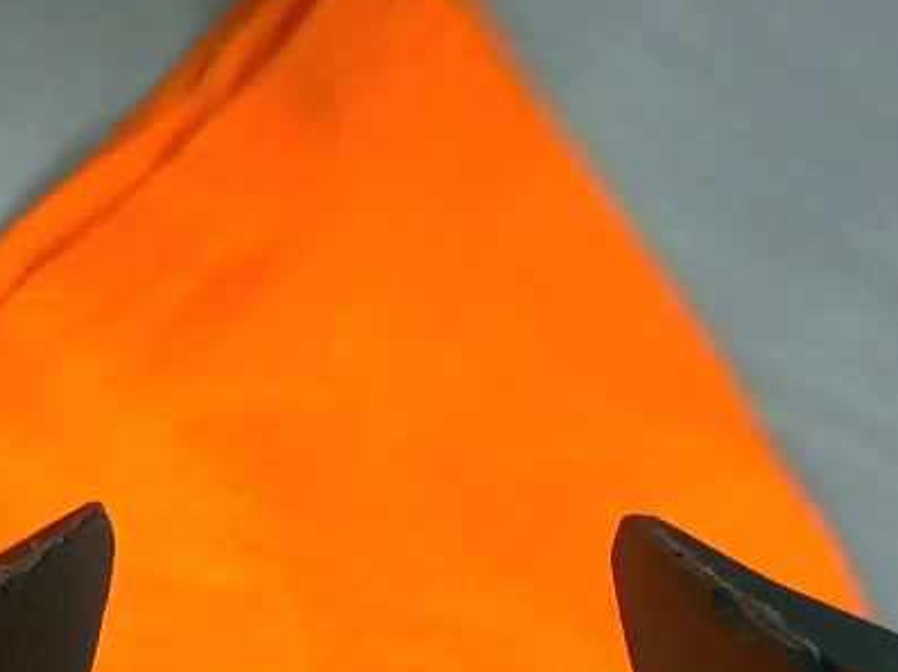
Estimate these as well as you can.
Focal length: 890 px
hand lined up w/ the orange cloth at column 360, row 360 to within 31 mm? No
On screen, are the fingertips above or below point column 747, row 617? Above
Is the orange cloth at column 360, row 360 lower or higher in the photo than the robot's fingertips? Higher
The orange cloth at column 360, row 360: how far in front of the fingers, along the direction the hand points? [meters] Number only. 0.084
